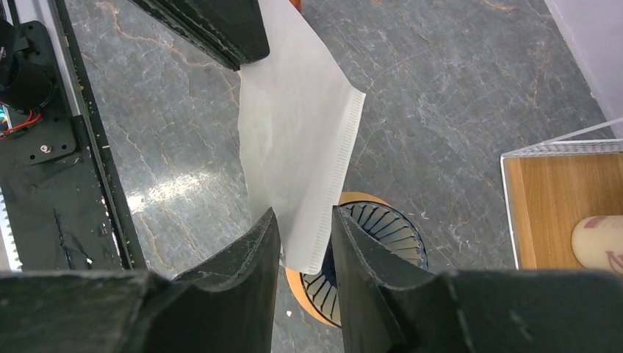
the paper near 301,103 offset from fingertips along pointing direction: 3.6 centimeters
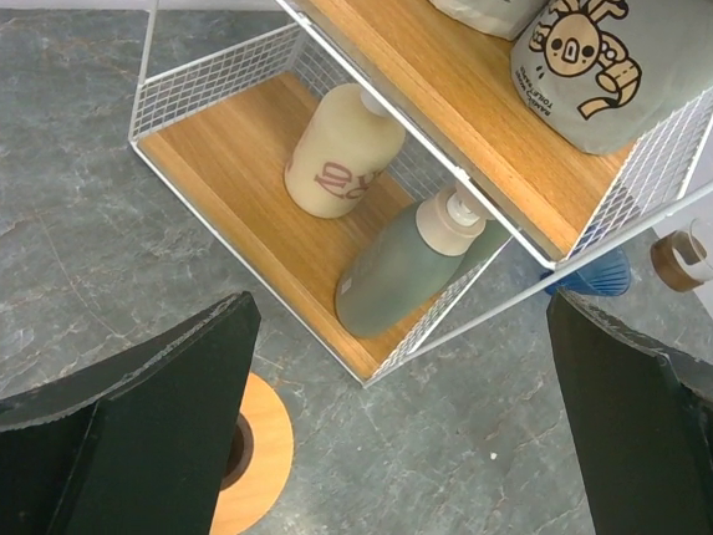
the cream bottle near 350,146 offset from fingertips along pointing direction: 25.2 centimeters
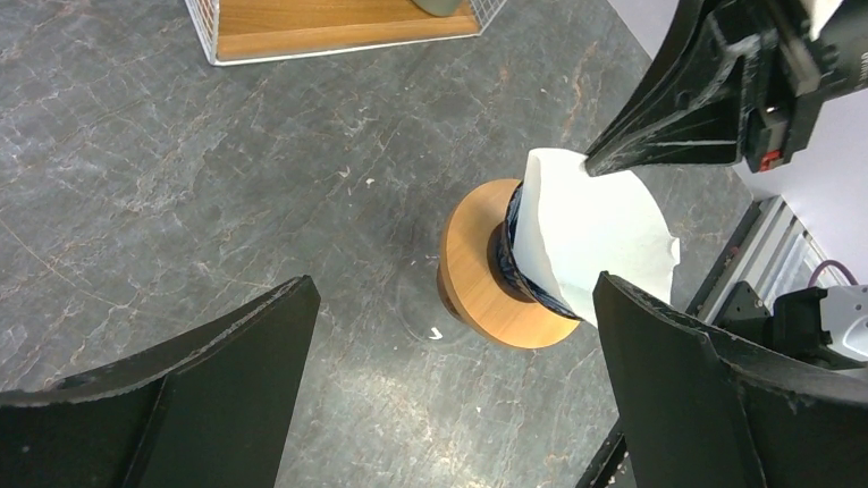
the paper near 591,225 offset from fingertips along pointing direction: 9.1 centimeters
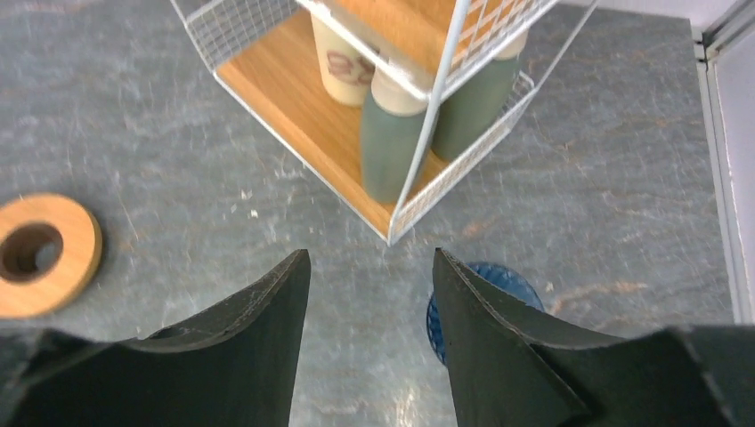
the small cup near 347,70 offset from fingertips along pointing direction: 26.4 centimeters
